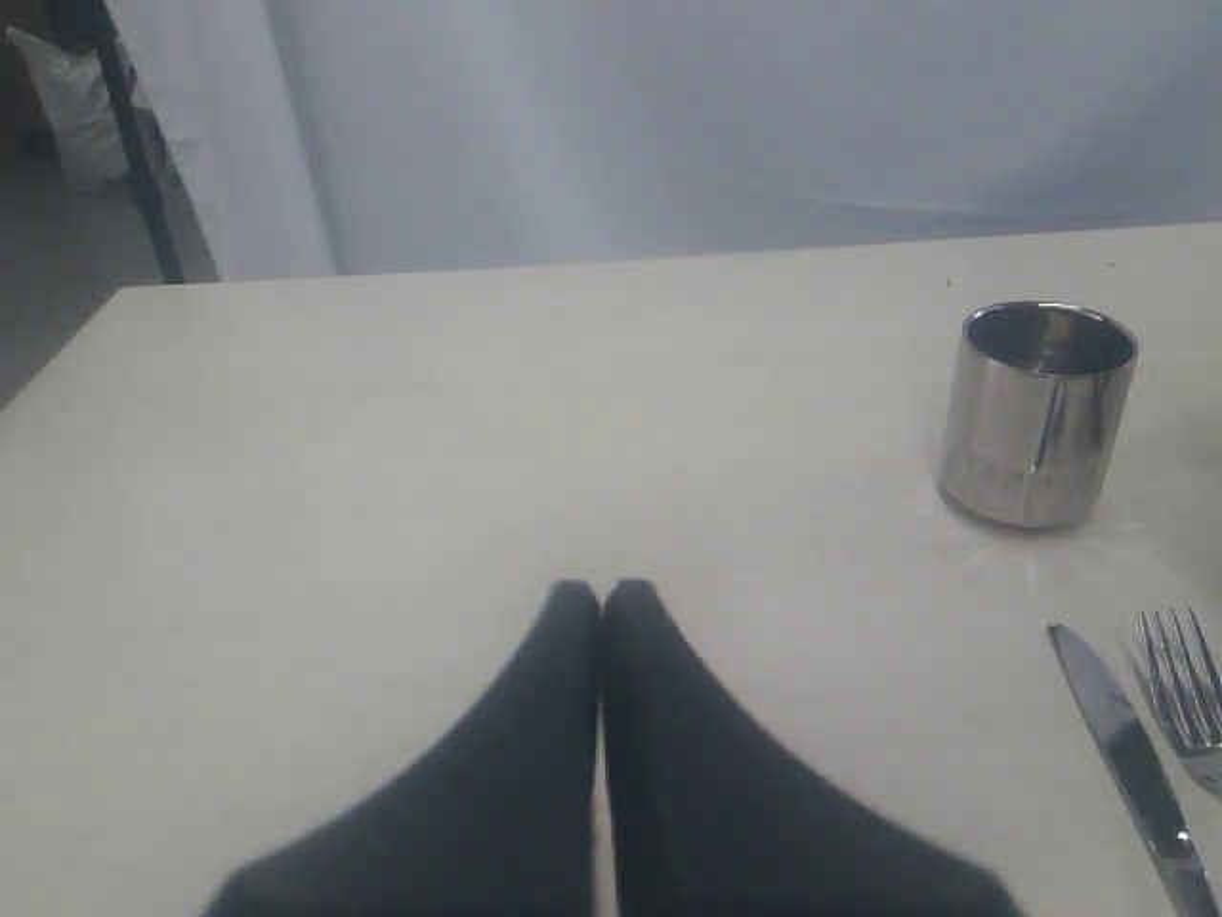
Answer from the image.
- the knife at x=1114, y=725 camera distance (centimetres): 32.1
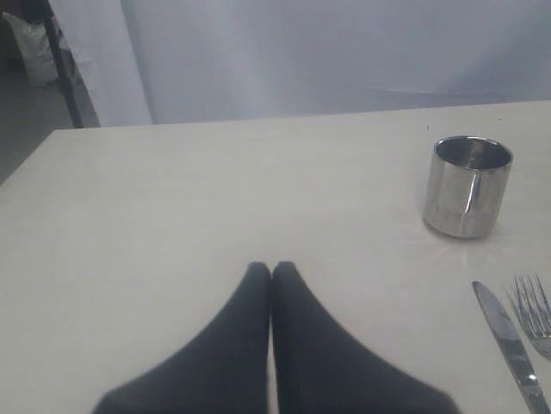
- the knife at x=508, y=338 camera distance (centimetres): 31.3
